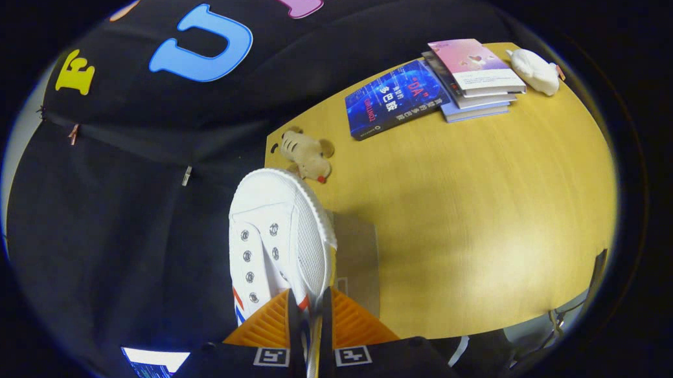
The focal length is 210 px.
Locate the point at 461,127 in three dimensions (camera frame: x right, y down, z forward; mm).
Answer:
(278, -159, 393)

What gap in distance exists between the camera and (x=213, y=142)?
0.898 m

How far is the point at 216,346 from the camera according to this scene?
0.167 ft

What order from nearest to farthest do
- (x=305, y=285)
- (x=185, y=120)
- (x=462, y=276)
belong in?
(x=305, y=285) → (x=462, y=276) → (x=185, y=120)

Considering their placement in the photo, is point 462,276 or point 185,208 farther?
point 185,208

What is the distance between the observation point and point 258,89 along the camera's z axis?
0.673m

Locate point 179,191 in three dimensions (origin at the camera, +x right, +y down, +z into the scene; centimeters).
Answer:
(-75.6, -0.5, 83.2)

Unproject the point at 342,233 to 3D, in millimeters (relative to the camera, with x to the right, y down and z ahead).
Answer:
(11, 80, 324)

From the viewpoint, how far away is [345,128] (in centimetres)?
60.5

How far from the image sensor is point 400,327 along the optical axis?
1.074 ft

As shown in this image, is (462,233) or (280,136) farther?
(280,136)

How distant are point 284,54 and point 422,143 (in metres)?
0.530

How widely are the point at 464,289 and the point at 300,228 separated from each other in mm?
346

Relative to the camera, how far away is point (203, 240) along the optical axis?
825 millimetres

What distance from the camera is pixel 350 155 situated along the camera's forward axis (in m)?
0.562

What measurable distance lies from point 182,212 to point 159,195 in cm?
15.7

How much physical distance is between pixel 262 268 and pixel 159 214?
0.948 metres

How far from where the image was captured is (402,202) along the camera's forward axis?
0.430m

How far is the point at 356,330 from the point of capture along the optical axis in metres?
0.080

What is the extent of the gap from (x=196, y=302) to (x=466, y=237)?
1.034 metres

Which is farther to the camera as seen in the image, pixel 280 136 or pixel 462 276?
pixel 280 136

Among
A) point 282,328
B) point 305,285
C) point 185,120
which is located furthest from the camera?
point 185,120

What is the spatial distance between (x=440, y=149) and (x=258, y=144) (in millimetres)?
850
